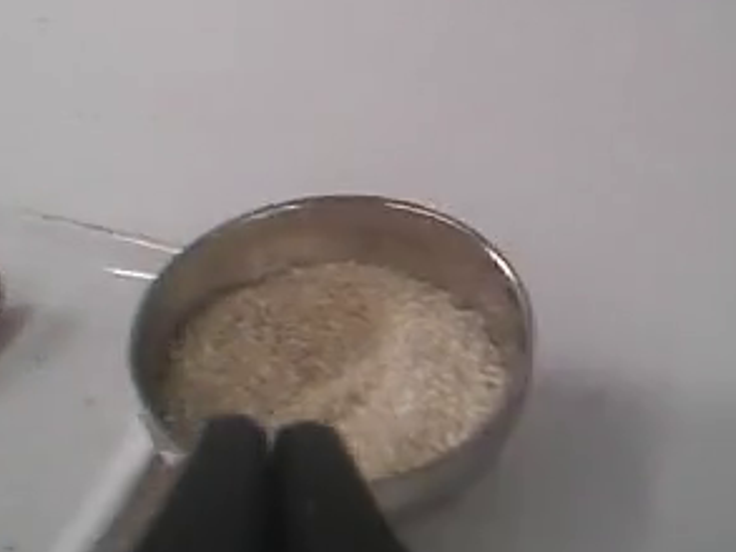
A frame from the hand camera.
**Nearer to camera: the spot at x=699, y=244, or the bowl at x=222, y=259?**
the bowl at x=222, y=259

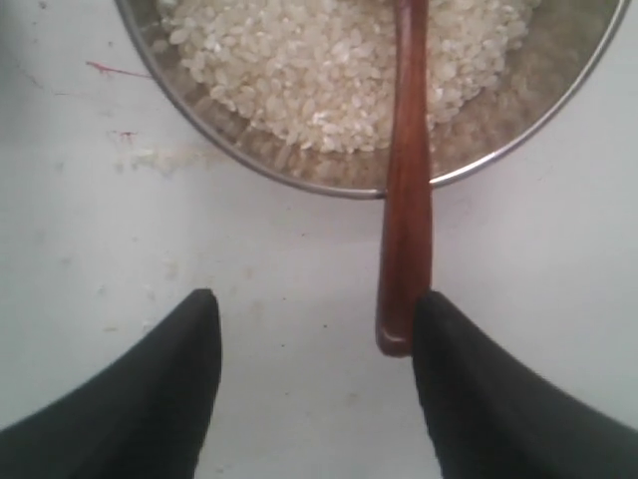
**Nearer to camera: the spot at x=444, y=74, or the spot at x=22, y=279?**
the spot at x=444, y=74

